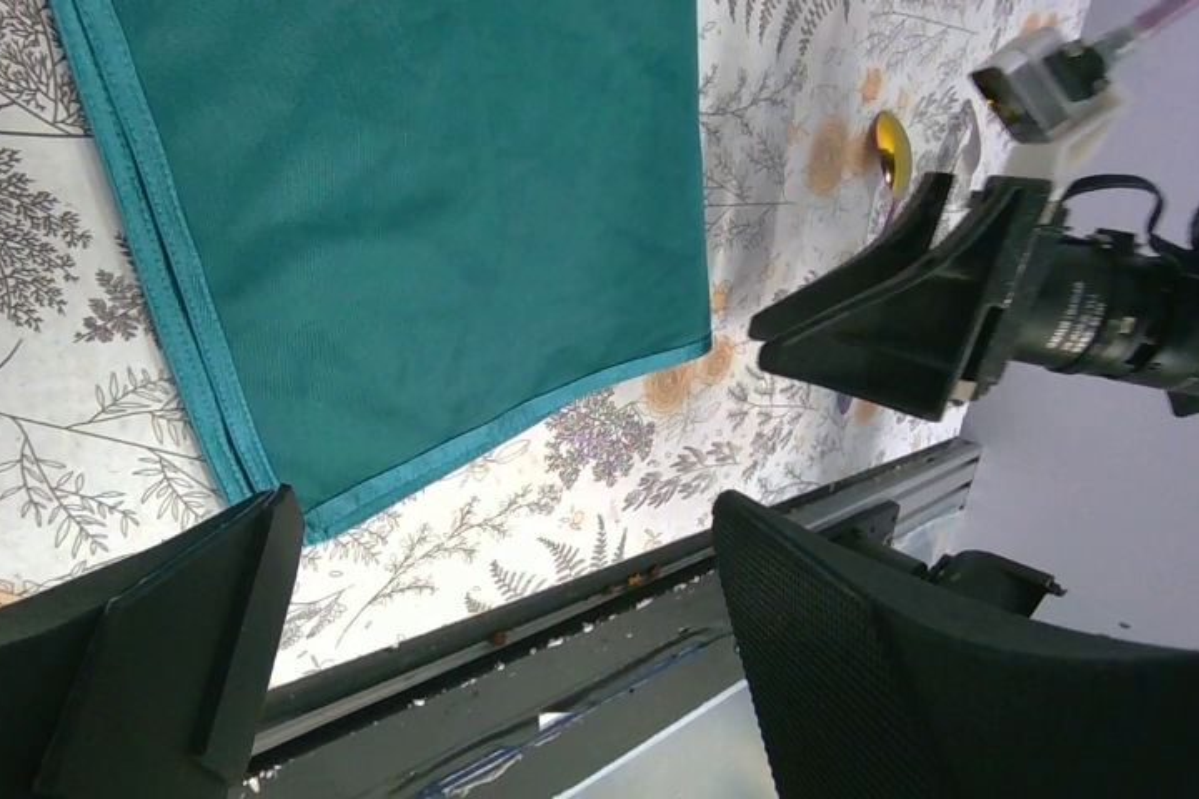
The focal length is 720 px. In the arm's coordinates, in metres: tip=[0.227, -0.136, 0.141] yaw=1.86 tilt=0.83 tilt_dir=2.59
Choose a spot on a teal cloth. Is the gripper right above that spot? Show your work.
Teal cloth: at (402, 167)
Going straight down, the gripper lands at: (265, 358)
Error right in the image ≈ 0.057 m
Error up in the image ≈ 0.060 m
Image right, in the arm's axes = (cos(yaw), sin(yaw)) = (cos(1.86), sin(1.86)) = (-0.285, 0.958)
Image up, in the arm's axes = (-sin(yaw), cos(yaw)) = (-0.958, -0.285)
Move = error right × image right + error up × image up = 0.057 × (-0.285, 0.958) + 0.060 × (-0.958, -0.285) = (-0.074, 0.038) m
New position = tip + move = (0.227, -0.136) + (-0.074, 0.038) = (0.153, -0.098) m
Distance to move = √((-0.074)² + 0.038²) = 0.083 m
Lined up (within 0.02 m)? 0.083 ≥ 0.02, so no
